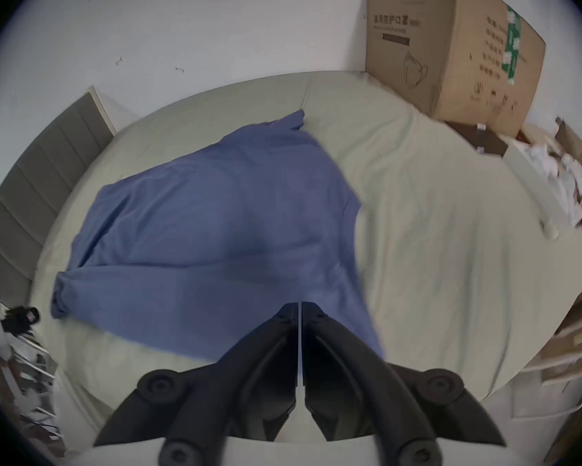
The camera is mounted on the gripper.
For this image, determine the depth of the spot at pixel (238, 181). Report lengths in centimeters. roughly 32.1 cm
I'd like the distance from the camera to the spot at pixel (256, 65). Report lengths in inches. roughly 28.1 in
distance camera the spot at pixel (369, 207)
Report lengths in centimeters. roughly 25.8 cm
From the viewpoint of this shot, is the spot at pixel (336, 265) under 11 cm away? no
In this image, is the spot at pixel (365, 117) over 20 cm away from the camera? yes
